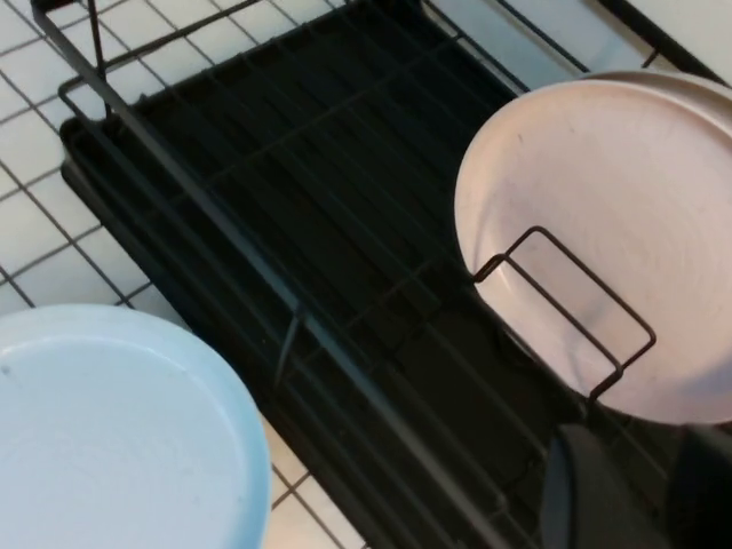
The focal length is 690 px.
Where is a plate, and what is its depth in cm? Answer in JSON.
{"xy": [606, 230], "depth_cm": 40.0}
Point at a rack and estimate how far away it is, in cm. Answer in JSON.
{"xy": [285, 172], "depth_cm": 50.3}
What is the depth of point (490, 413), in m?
0.45
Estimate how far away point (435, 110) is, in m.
0.57
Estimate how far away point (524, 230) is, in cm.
42.6
